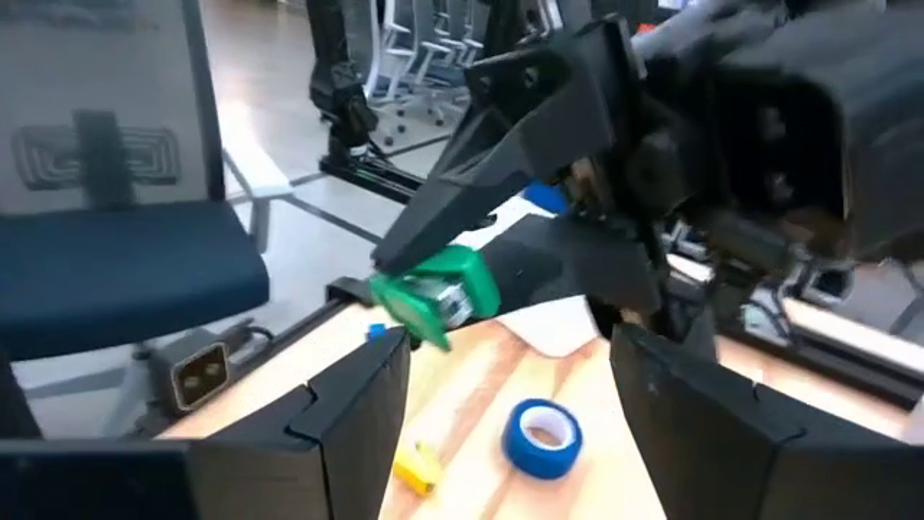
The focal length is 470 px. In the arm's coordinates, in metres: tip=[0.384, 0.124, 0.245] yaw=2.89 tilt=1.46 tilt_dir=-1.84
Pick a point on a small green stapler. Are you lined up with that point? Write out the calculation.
Small green stapler: at (432, 295)
Spot straight below the gripper: below the image
Gap right in the image ≈ -0.020 m
Gap up in the image ≈ 0.016 m
Image right, in the arm's axes = (cos(yaw), sin(yaw)) = (cos(2.89), sin(2.89)) = (-0.969, 0.249)
Image up, in the arm's axes = (-sin(yaw), cos(yaw)) = (-0.249, -0.969)
Move = gap right × image right + gap up × image up = -0.020 × (-0.969, 0.249) + 0.016 × (-0.249, -0.969) = (0.015, -0.020) m
Target = tip + move = (0.384, 0.124) + (0.015, -0.020) = (0.399, 0.104) m
Length of the move = √(0.015² + (-0.020)²) = 0.025 m
Lined up (within 0.02 m)? 0.025 ≥ 0.02, so no
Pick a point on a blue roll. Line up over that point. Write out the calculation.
Blue roll: at (542, 432)
Spot straight below the gripper: below the image
Gap right in the image ≈ 0.093 m
Gap up in the image ≈ 0.189 m
Image right, in the arm's axes = (cos(yaw), sin(yaw)) = (cos(2.89), sin(2.89)) = (-0.969, 0.249)
Image up, in the arm's axes = (-sin(yaw), cos(yaw)) = (-0.249, -0.969)
Move = gap right × image right + gap up × image up = 0.093 × (-0.969, 0.249) + 0.189 × (-0.249, -0.969) = (-0.137, -0.160) m
Target = tip + move = (0.384, 0.124) + (-0.137, -0.160) = (0.247, -0.036) m
Length of the move = √((-0.137)² + (-0.160)²) = 0.211 m
Lined up already (within 0.02 m)? 0.211 ≥ 0.02, so no
